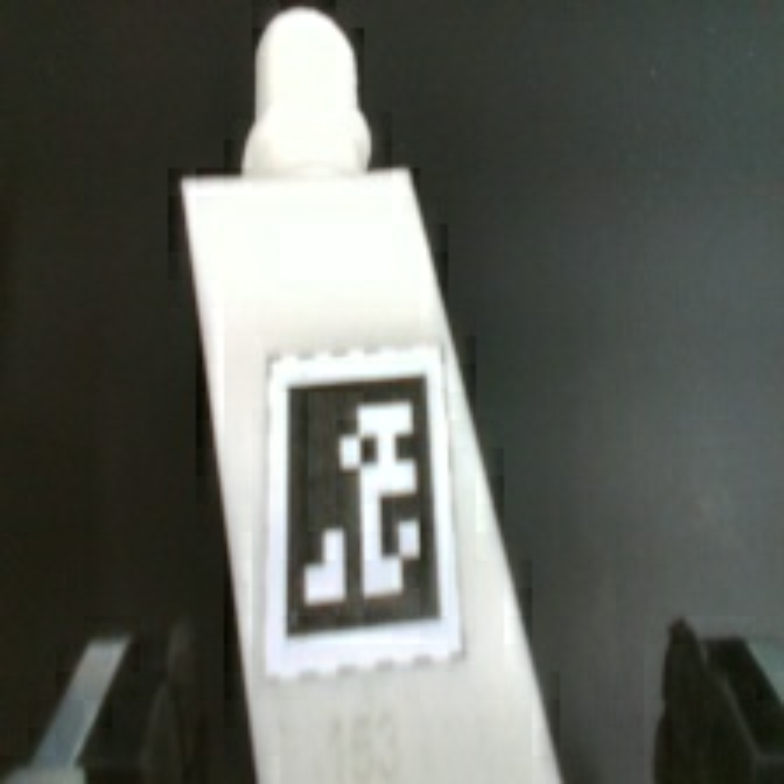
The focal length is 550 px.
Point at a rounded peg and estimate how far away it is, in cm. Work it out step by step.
Pixel: (309, 89)
Endpoints: (257, 92), (355, 92)
Apparent size = 355 - 257 = 98 px
Physical size ≈ 1.9 cm
Distance from the camera = focal length · physical size / apparent size = 550 · 1.9 / 98 = 10.7 cm
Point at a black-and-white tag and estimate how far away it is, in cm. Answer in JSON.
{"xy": [369, 509], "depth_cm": 7.5}
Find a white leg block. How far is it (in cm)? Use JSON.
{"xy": [369, 386], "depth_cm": 8.0}
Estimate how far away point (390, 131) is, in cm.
13.7
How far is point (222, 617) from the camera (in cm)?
10.6
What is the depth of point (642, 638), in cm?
10.9
